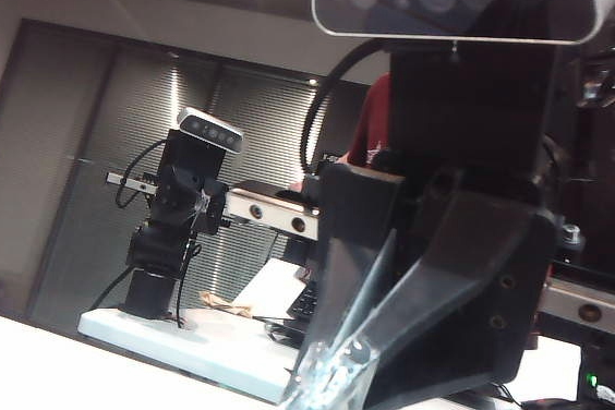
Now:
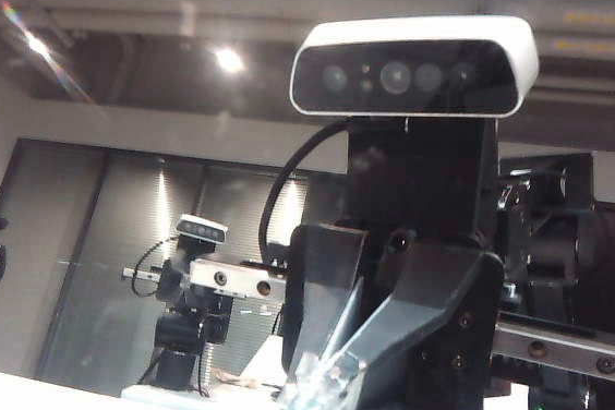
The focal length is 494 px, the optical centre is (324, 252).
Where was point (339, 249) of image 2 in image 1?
moved
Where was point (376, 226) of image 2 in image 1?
moved
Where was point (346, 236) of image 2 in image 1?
moved
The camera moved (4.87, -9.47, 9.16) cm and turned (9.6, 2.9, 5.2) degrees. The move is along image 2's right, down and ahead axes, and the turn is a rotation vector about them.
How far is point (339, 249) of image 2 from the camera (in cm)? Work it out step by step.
In image 1: it moved, so can't triangulate
Depth ≈ 14.9 cm
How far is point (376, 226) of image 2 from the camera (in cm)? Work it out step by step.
In image 1: it moved, so can't triangulate
Depth ≈ 15.7 cm
